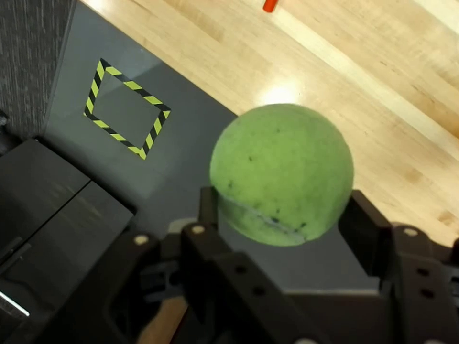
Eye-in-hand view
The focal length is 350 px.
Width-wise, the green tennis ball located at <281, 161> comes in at 5.7cm.
